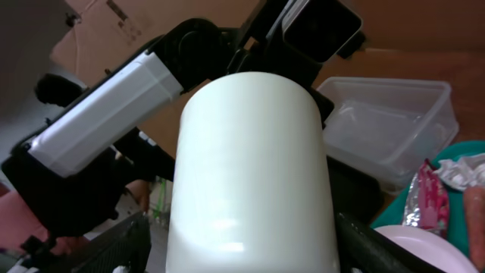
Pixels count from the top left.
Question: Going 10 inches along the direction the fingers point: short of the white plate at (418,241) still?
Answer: no

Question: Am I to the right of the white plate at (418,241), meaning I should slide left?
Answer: no

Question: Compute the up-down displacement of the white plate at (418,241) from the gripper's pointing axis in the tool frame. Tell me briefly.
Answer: 9.0 inches down.

